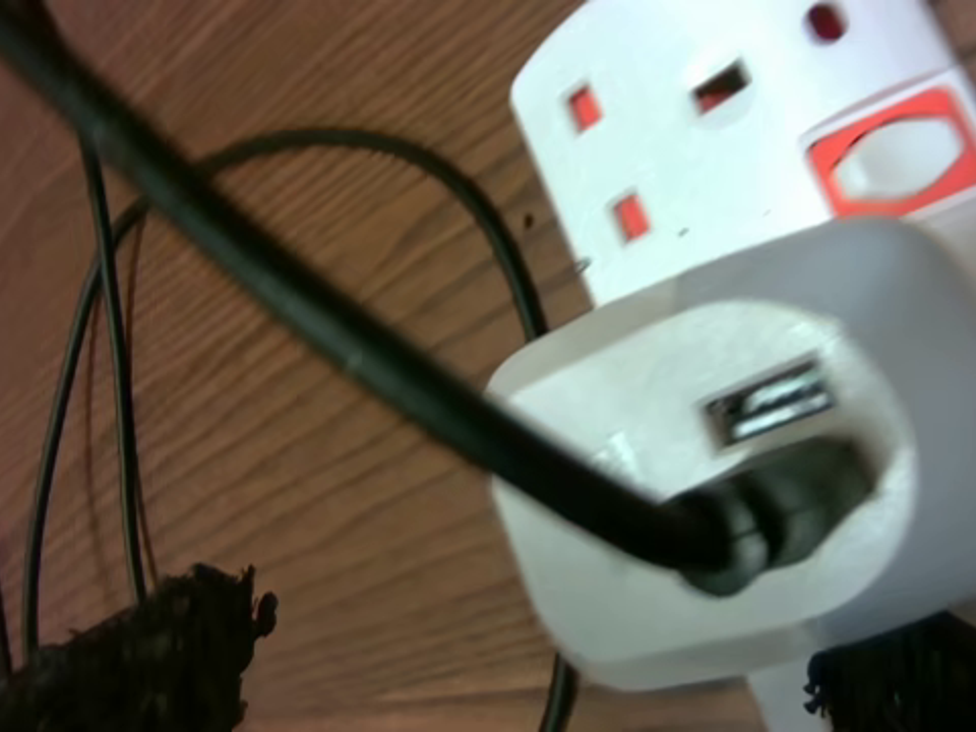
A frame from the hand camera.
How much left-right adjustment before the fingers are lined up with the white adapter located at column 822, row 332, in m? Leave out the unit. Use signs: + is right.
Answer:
+0.028
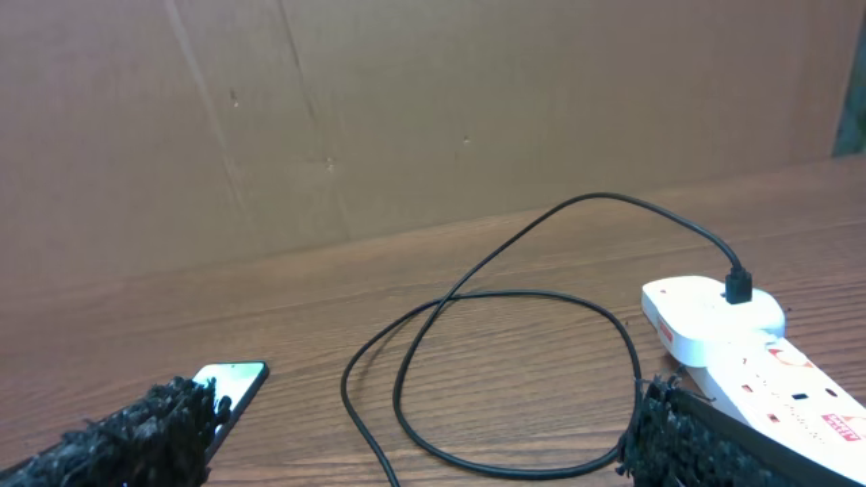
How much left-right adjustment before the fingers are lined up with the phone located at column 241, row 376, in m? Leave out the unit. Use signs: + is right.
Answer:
-0.176
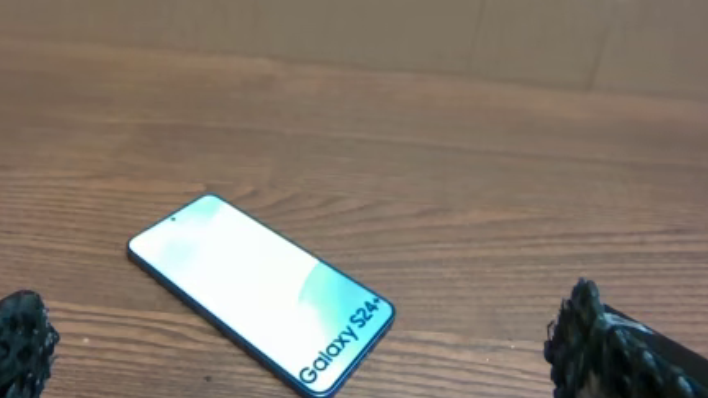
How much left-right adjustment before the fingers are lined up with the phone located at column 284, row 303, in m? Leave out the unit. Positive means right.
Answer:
-0.016
